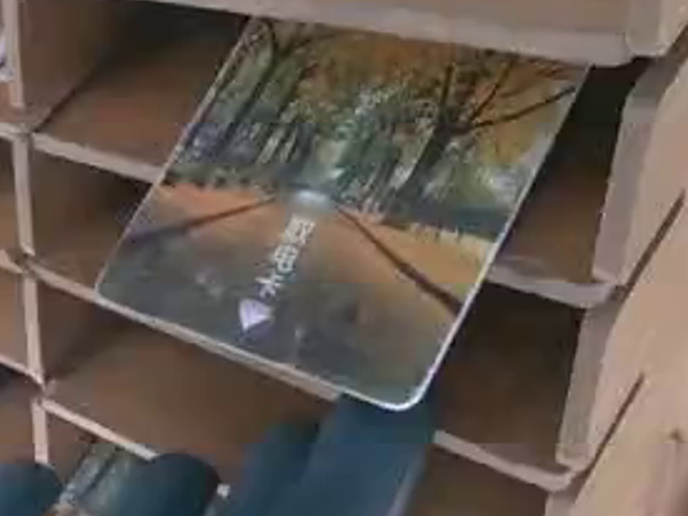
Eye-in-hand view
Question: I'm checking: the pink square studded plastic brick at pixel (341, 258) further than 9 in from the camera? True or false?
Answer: Not in frame

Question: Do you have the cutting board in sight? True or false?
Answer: False

Question: So how far is the point at (341, 304) from the point at (148, 81)? Report lengths in inches. Round it. Leave out the unit.
Answer: 2

Question: Say how much deeper the point at (81, 291) sits than the point at (539, 116). Report lengths in inches. Round it. Leave out the unit.
Answer: 1

Question: Give the pixel coordinates of the forest-print card.
Answer: (338, 201)

